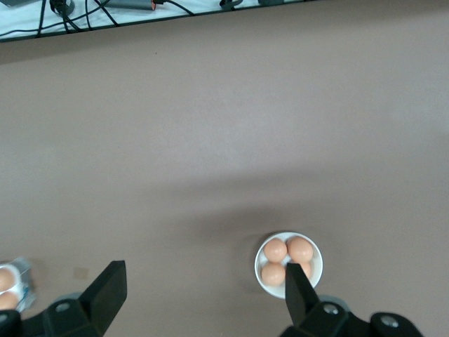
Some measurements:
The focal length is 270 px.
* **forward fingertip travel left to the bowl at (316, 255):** 31.2 cm.
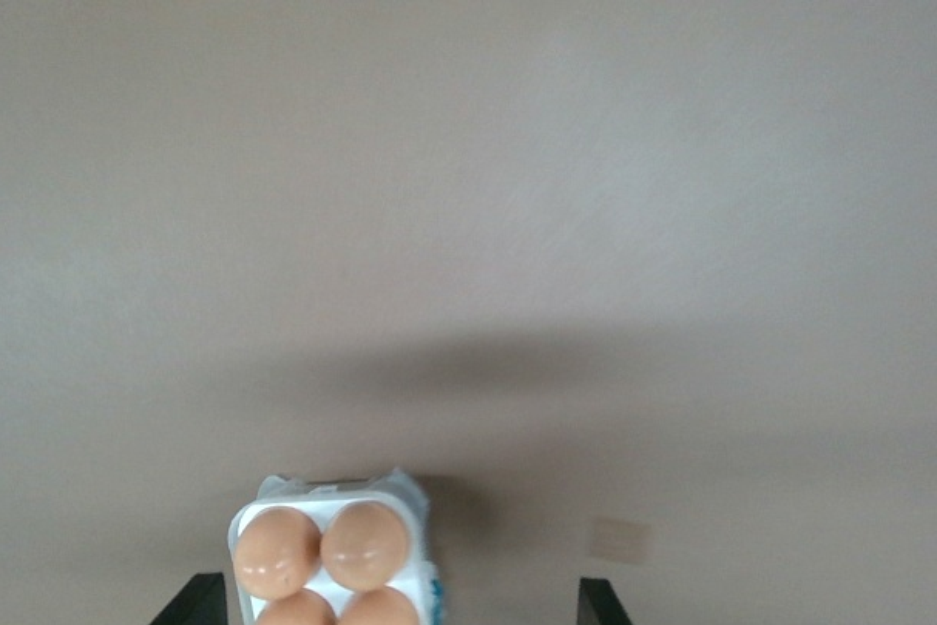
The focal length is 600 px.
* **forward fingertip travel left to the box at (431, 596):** 12.6 cm.
